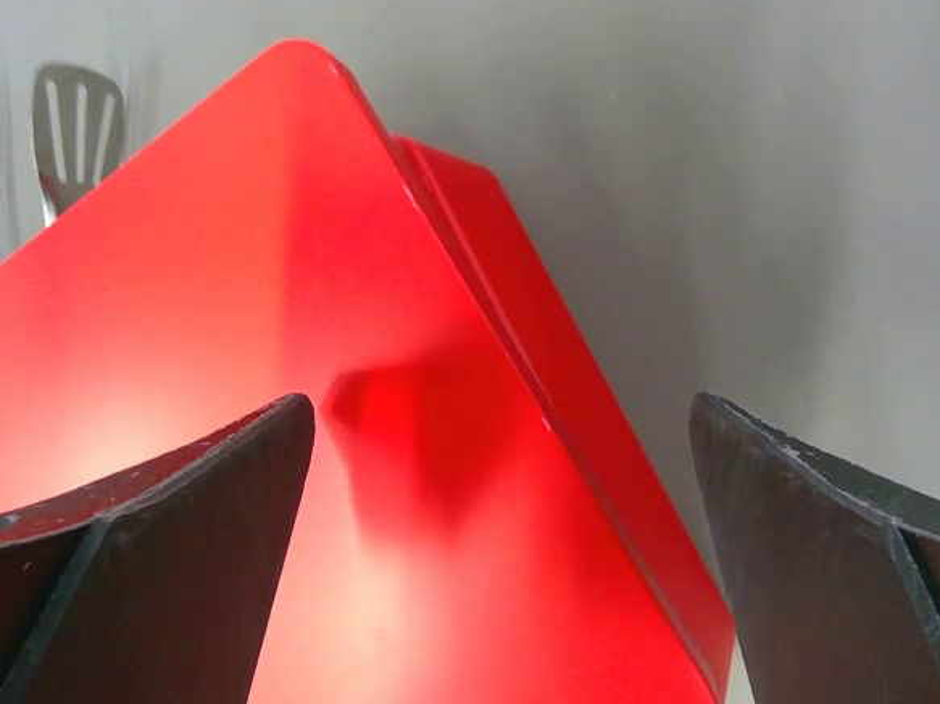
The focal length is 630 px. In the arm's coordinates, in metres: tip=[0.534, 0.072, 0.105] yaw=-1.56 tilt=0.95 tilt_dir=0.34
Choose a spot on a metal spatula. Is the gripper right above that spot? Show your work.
Metal spatula: at (76, 103)
Where the gripper would land: (500, 408)
Gap right in the picture ≈ -0.250 m
Gap up in the picture ≈ 0.125 m
Picture right, in the arm's axes = (cos(yaw), sin(yaw)) = (cos(-1.56), sin(-1.56)) = (0.011, -1.000)
Picture up, in the arm's axes = (-sin(yaw), cos(yaw)) = (1.000, 0.011)
Move = gap right * picture right + gap up * picture up = -0.250 * (0.011, -1.000) + 0.125 * (1.000, 0.011) = (0.122, 0.251) m
Goal = tip + move = (0.534, 0.072) + (0.122, 0.251) = (0.656, 0.323) m
Distance to move = sqrt(0.122^2 + 0.251^2) = 0.279 m
Lined up (within 0.02 m)? 0.279 >= 0.02, so no
